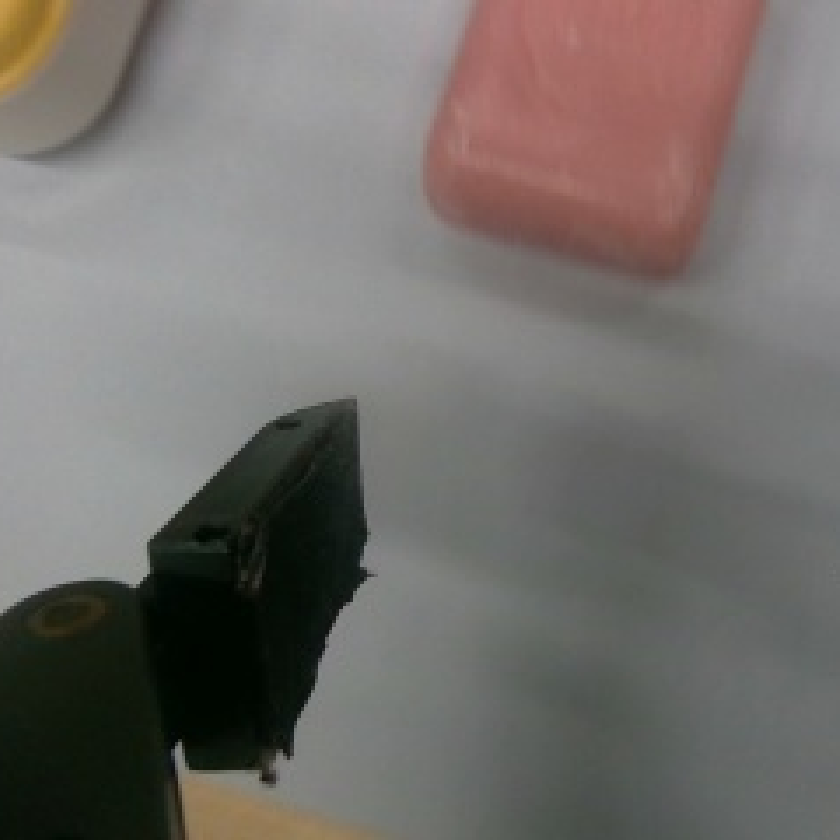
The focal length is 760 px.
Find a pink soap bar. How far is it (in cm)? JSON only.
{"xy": [593, 89], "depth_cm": 13.1}
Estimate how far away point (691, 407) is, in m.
0.155
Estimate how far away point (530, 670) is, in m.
0.150
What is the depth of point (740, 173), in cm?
16.0
